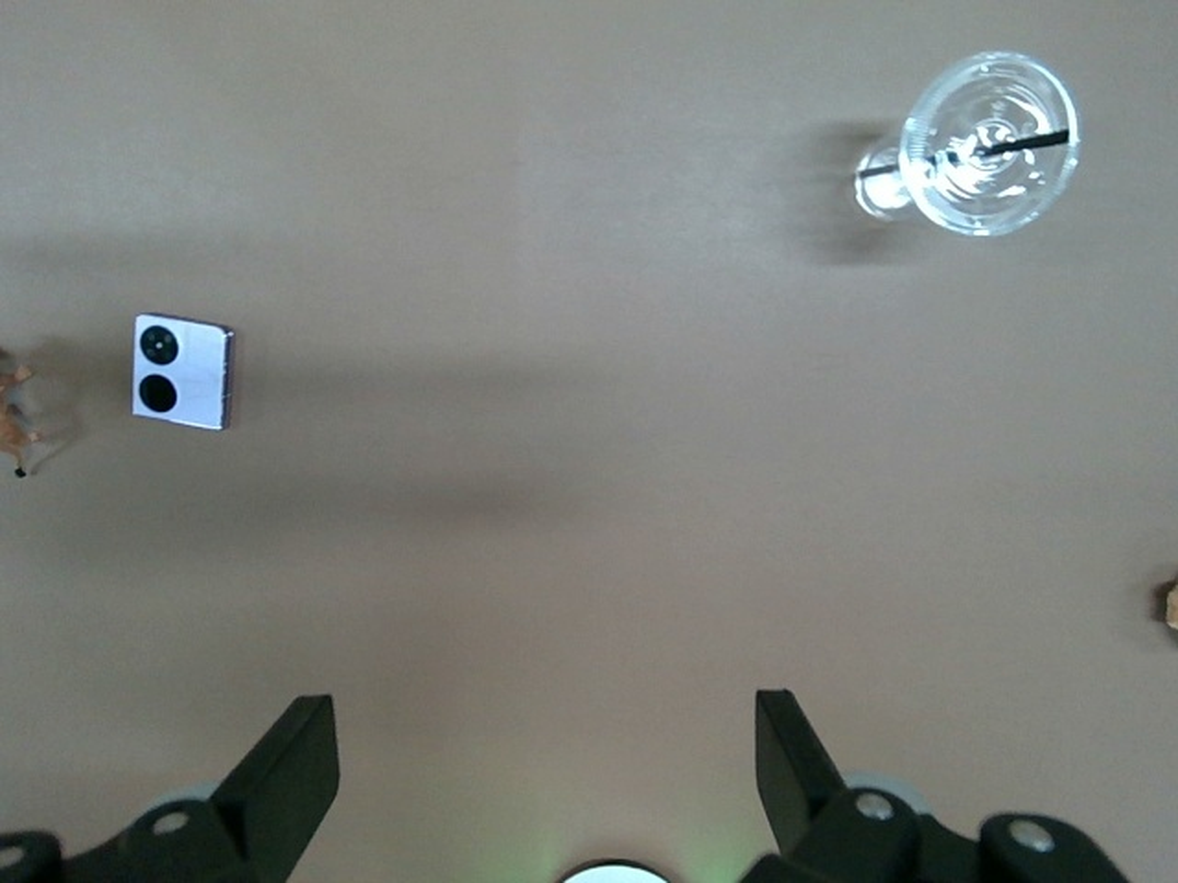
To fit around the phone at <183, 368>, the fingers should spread 7.8 cm.
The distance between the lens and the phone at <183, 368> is 56.9 cm.
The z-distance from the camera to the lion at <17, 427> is 59.6 cm.
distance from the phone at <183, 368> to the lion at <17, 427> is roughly 16.6 cm
